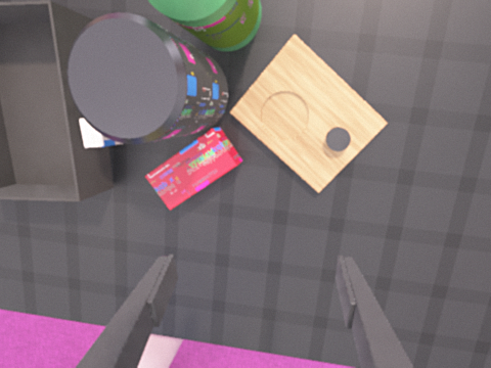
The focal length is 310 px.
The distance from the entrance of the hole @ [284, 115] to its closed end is 3 mm.
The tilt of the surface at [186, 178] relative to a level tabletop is 0°.
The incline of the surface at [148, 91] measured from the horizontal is 0°.
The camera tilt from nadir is 17°.
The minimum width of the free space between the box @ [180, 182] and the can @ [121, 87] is 4 mm.
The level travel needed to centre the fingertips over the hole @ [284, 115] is 65 mm.
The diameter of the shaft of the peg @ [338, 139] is 20 mm.
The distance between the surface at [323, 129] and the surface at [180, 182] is 135 mm.
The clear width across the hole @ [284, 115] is 42 mm.
